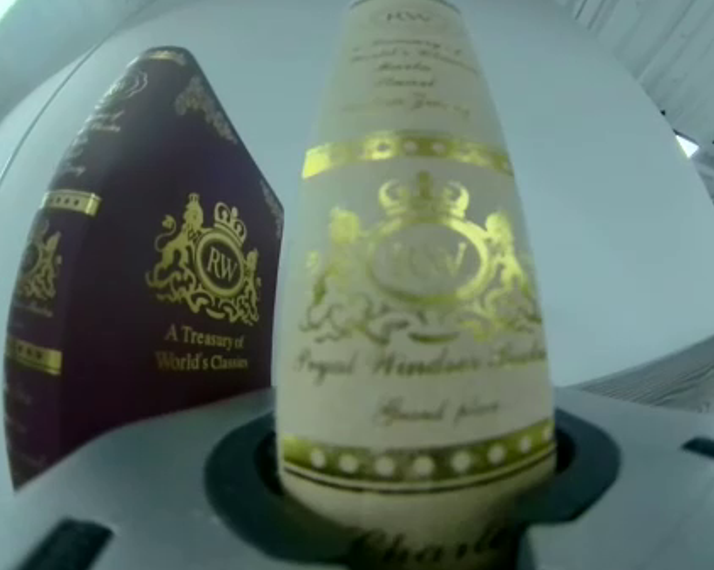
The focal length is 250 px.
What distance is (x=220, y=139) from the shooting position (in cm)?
12.7

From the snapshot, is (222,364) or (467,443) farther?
(222,364)

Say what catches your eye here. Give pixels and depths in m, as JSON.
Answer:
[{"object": "cream book", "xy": [417, 291], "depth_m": 0.050}]

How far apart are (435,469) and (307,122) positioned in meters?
0.35

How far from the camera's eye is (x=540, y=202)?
230 millimetres

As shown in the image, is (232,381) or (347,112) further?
(232,381)

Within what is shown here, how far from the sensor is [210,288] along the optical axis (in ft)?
0.43

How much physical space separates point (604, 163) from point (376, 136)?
0.42 meters

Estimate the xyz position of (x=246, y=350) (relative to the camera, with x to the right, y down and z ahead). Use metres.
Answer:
(-0.072, 0.043, 0.166)

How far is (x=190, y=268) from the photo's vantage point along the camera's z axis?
117 millimetres

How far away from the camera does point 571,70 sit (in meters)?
0.30

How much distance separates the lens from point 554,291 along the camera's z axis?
0.20 metres

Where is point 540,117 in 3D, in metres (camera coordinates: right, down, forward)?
(0.263, -0.249, 0.264)

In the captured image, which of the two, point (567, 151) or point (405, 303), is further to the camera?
point (567, 151)

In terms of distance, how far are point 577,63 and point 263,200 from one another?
0.72 metres

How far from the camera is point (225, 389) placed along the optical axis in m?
0.14

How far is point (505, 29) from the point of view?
34.7 centimetres

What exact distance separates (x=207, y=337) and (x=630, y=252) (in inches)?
16.39
